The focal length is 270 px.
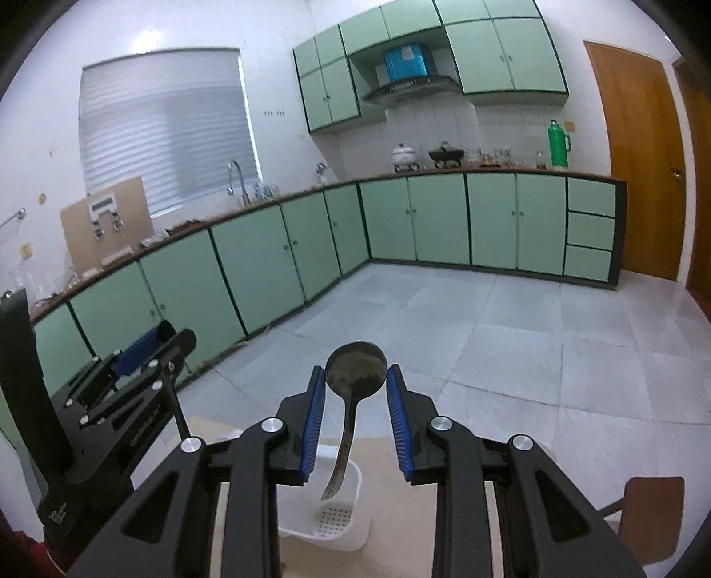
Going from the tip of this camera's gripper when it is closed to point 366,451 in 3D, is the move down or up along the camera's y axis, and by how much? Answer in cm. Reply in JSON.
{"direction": "down", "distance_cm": 15.0}

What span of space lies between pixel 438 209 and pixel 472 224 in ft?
0.910

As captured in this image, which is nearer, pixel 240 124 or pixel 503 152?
pixel 503 152

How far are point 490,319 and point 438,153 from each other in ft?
4.428

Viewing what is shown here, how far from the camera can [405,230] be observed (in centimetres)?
216.7

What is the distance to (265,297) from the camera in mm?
1640

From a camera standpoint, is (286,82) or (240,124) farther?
(286,82)

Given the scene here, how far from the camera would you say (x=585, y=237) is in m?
1.294

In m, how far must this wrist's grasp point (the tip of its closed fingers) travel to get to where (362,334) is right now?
1.376

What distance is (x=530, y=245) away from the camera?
158.9cm

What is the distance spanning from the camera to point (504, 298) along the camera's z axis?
153.5cm

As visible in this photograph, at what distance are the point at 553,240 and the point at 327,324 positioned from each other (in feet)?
5.320

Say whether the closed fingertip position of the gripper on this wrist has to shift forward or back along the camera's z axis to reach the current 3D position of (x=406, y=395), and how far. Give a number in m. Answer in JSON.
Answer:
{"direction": "back", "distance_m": 0.030}

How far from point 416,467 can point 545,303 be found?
1.729 meters

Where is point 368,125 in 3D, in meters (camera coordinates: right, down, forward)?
(0.130, -1.821, 2.378)

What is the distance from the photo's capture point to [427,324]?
145.3 centimetres

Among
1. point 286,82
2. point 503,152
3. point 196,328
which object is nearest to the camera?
point 196,328

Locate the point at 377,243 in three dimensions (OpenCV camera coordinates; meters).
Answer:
(0.189, -0.527, 2.408)

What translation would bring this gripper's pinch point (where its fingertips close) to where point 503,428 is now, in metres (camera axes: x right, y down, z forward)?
(0.512, 0.400, 0.648)

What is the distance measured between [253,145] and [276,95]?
0.624 m

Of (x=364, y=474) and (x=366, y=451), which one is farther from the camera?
(x=366, y=451)

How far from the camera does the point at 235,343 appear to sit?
5.017ft

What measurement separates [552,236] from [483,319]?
828 mm

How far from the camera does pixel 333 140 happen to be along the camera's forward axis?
2.606 m

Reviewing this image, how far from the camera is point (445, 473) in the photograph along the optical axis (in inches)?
2.48

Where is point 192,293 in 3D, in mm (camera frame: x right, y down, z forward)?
(-866, -48, 1266)

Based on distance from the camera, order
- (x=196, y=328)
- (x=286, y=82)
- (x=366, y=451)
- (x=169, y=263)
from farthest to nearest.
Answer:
1. (x=286, y=82)
2. (x=196, y=328)
3. (x=169, y=263)
4. (x=366, y=451)
